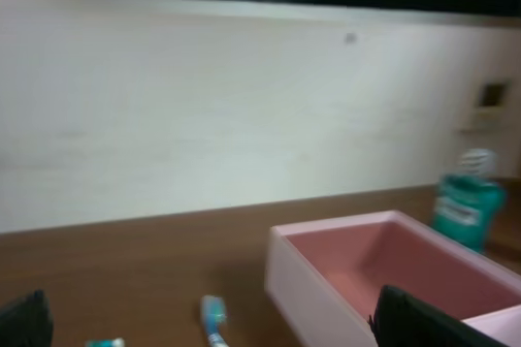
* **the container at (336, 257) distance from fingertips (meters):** 0.418
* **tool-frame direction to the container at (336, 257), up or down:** down
